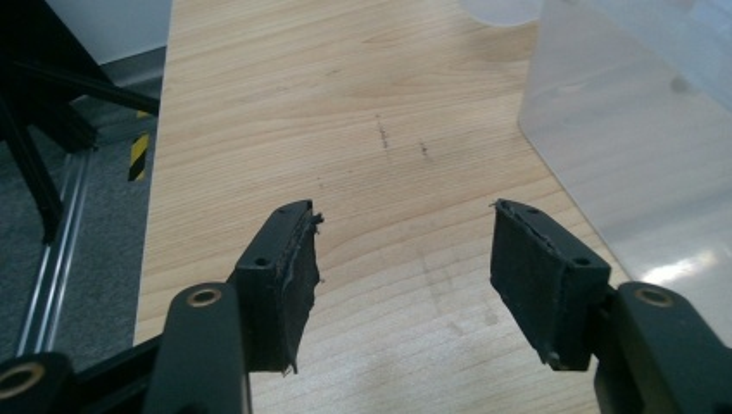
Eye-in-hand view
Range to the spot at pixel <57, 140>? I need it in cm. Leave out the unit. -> 112.2
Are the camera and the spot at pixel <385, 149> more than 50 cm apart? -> No
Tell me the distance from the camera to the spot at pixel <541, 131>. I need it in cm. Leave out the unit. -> 19.8
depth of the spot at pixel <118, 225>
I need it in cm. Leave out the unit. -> 100.0
